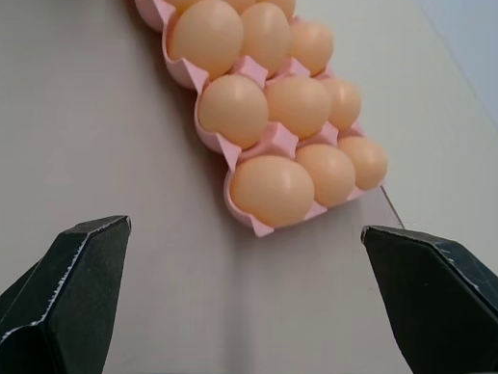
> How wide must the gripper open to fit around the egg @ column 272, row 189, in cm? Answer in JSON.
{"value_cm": 4.3}
